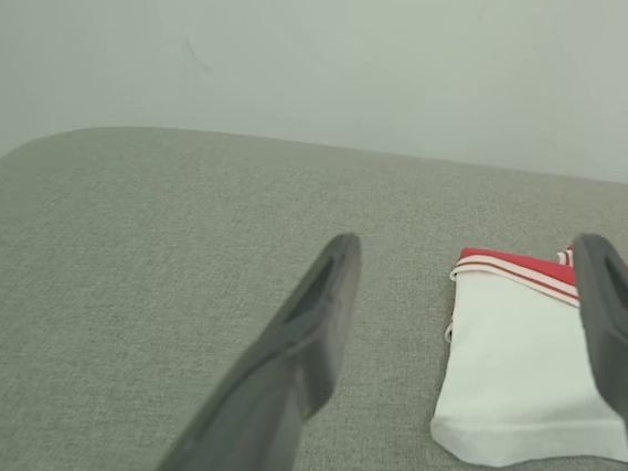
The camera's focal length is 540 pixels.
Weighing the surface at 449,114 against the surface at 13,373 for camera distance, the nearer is the surface at 13,373.
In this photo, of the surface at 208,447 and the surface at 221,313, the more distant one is the surface at 221,313.
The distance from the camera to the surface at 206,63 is 628 millimetres.
